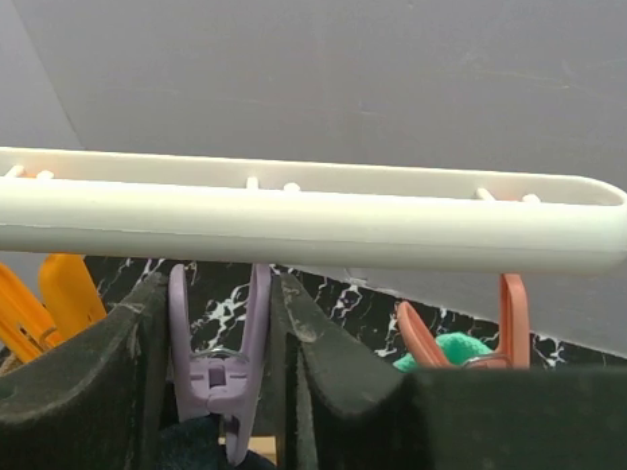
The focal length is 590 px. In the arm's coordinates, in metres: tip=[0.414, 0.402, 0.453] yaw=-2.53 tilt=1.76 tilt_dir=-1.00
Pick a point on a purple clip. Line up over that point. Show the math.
Purple clip: at (217, 389)
Going straight down, the gripper lands at: (218, 286)
Offset right in the image ~ -0.008 m
Offset up in the image ~ -0.006 m
Image right, in the arm's axes = (cos(yaw), sin(yaw)) = (cos(-2.53), sin(-2.53)) = (-0.819, -0.574)
Image up, in the arm's axes = (-sin(yaw), cos(yaw)) = (0.574, -0.819)
Move = offset right * image right + offset up * image up = -0.008 * (-0.819, -0.574) + (-0.006) * (0.574, -0.819) = (0.003, 0.010) m
New position = tip + move = (0.414, 0.402) + (0.003, 0.010) = (0.417, 0.412) m
Distance to move = sqrt(0.003**2 + 0.010**2) = 0.010 m
Lined up before moving (within 0.02 m)? 0.010 < 0.02, so yes
